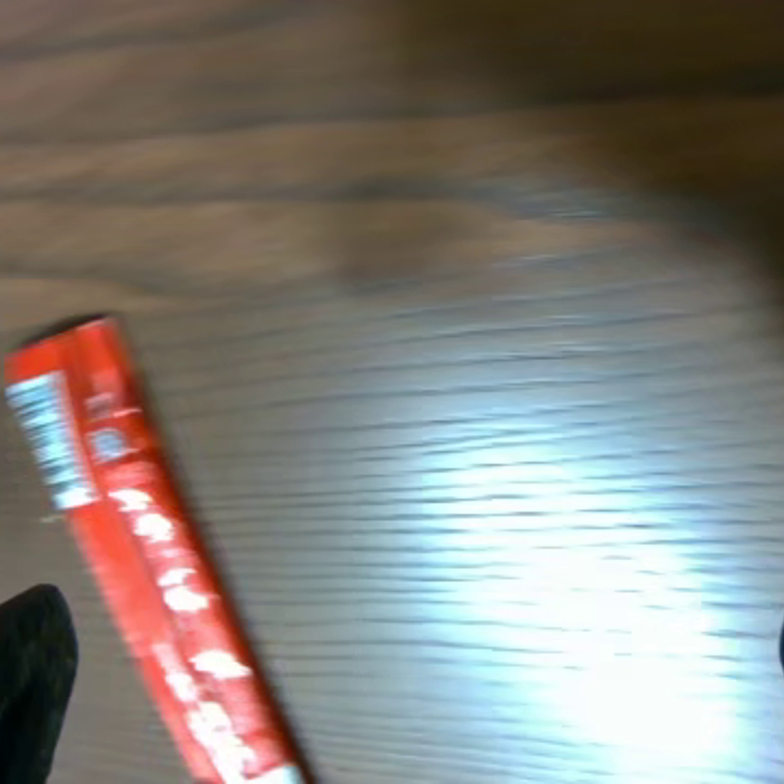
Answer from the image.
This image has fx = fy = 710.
left or right of the jaws: the red packet located at column 77, row 399
Answer: left
Would the hand remain short of the red packet located at column 77, row 399 following a 6.4 centimetres forward move along its axis?
Answer: yes
How far does the hand need to go straight ahead to be even with the white barcode strip located at column 33, row 395, in cm? Roughly is fine. Leave out the unit.
Answer: 8
How far sideways must you move the gripper to be aligned with the white barcode strip located at column 33, row 395, in cm? Roughly is fine. Leave out the unit. Positive means right.
Answer: -9
